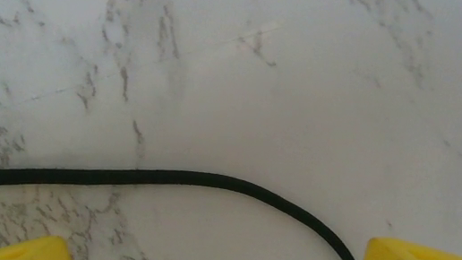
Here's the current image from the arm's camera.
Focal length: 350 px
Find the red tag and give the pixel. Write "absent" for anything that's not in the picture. absent
